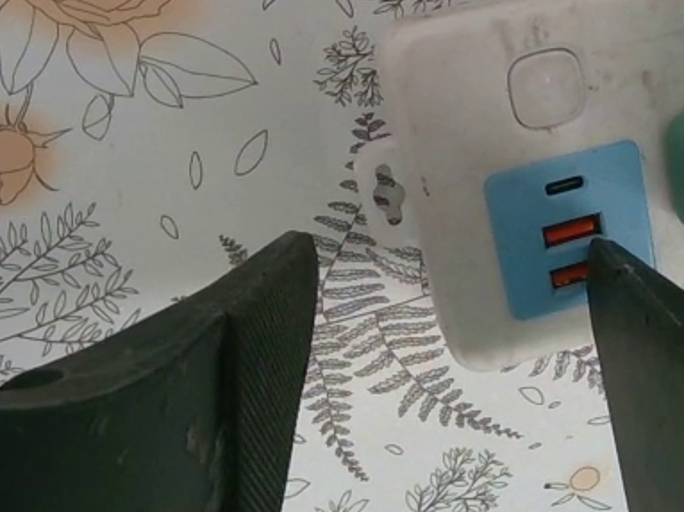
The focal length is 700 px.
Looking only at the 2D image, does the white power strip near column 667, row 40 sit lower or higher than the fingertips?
Higher
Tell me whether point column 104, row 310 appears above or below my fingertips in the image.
Below
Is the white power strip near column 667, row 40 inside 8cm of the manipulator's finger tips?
Yes
